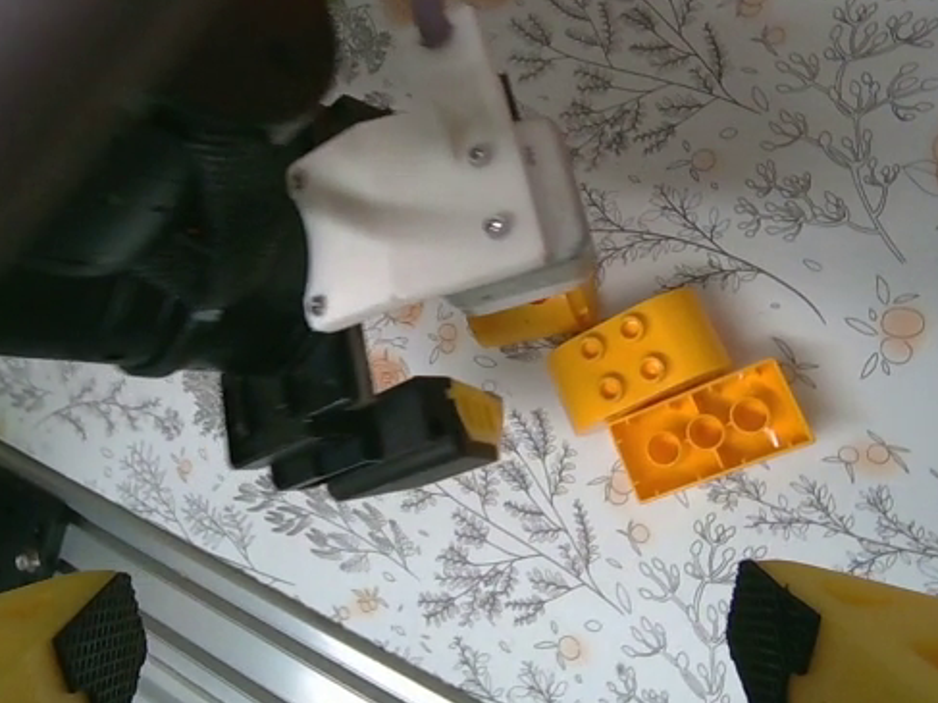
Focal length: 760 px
Question: Suppose the picture is rotated 270 degrees clockwise. Is the rounded four-stud brick at (642, 357) then in the top or bottom half?
A. bottom B. top
Answer: B. top

Question: If a left-to-right scan line sweeps across the photo, does it pass the gripper before or after the rounded four-stud brick at (642, 357)?
A. before B. after
Answer: A. before

